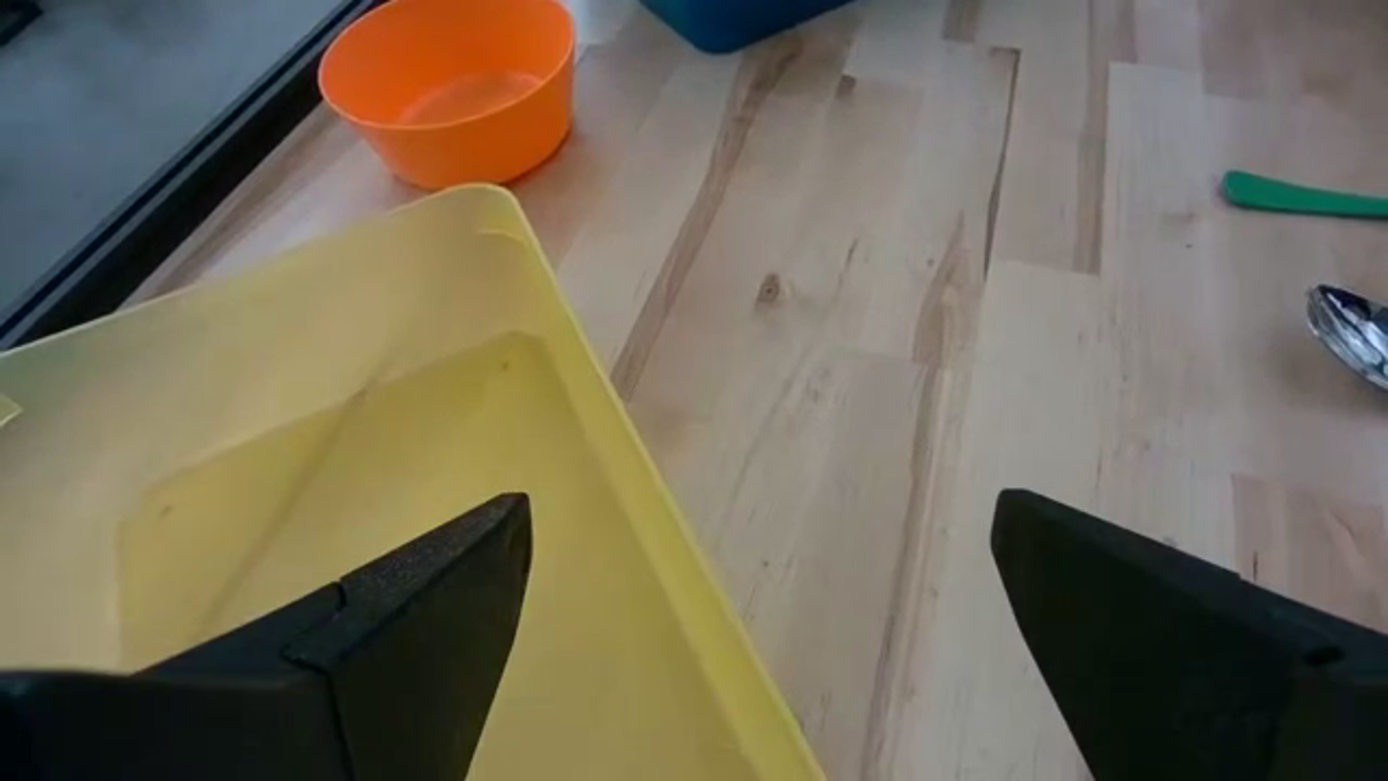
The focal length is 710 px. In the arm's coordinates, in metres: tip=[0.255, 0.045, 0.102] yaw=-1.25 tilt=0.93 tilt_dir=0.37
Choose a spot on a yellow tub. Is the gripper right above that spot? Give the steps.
Yellow tub: pixel (326, 478)
Going straight down, the gripper lands at: (763, 681)
Gap right in the image ~ -0.157 m
Gap up in the image ~ 0.072 m
Image right, in the arm's axes = (cos(yaw), sin(yaw)) = (cos(-1.25), sin(-1.25)) = (0.315, -0.949)
Image up, in the arm's axes = (-sin(yaw), cos(yaw)) = (0.949, 0.315)
Move = gap right * image right + gap up * image up = -0.157 * (0.315, -0.949) + 0.072 * (0.949, 0.315) = (0.019, 0.172) m
Target = tip + move = (0.255, 0.045) + (0.019, 0.172) = (0.274, 0.217) m
Distance to move = sqrt(0.019**2 + 0.172**2) = 0.173 m
Lined up (within 0.02 m)? 0.173 >= 0.02, so no
